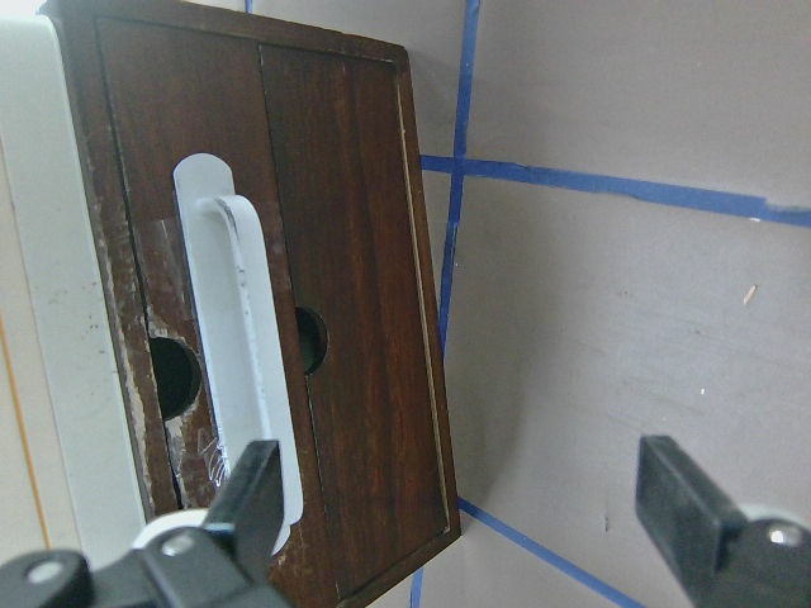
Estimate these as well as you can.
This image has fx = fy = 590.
Lateral offset direction of the white bar handle at <242, 355> relative to the TCP: left or right?
A: right
B: left
B: left
find the forward offset of the white bar handle at <242, 355> from the fingertips along the tool axis
A: 12 centimetres
B: 24 centimetres
A: 12 centimetres
